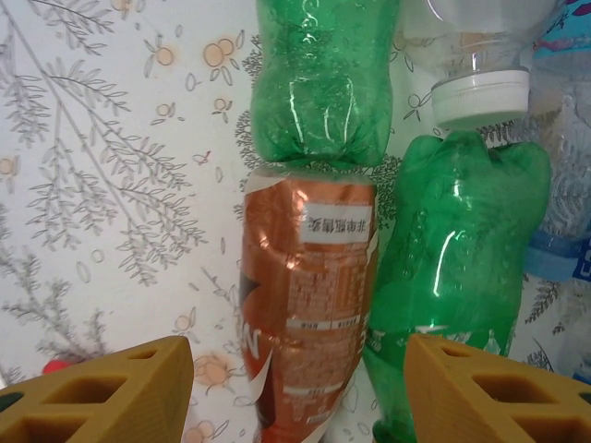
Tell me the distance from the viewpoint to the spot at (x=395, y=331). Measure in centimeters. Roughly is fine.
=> about 15 cm
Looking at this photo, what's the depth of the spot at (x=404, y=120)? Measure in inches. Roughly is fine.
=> about 8 in
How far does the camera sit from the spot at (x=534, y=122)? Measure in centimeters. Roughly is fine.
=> about 19 cm
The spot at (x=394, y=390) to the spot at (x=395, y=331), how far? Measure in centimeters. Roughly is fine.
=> about 3 cm
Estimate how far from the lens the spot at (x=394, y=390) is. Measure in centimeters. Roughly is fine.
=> about 15 cm
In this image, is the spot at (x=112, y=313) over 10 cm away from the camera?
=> yes
